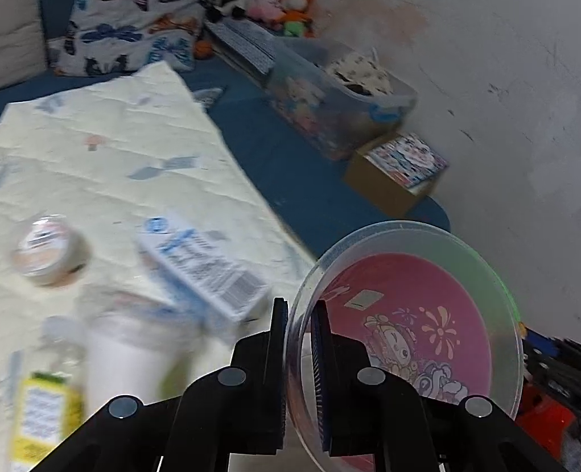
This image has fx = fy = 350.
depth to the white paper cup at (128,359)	19 centimetres
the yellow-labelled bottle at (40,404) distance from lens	15 centimetres
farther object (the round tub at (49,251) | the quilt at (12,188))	the quilt
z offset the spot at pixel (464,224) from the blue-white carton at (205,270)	78 centimetres
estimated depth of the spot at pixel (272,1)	123 centimetres
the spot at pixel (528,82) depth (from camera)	72 centimetres
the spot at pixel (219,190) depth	39 centimetres
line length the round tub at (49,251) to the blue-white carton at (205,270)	14 centimetres
